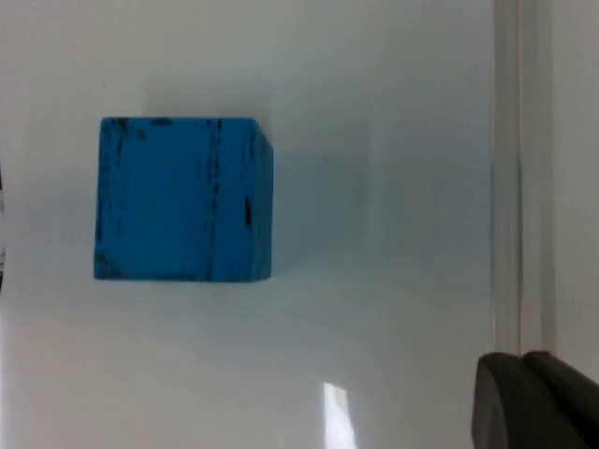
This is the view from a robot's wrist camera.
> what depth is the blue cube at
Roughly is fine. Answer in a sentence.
In this image, the depth of the blue cube is roughly 7 inches.
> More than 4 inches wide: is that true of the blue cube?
No.
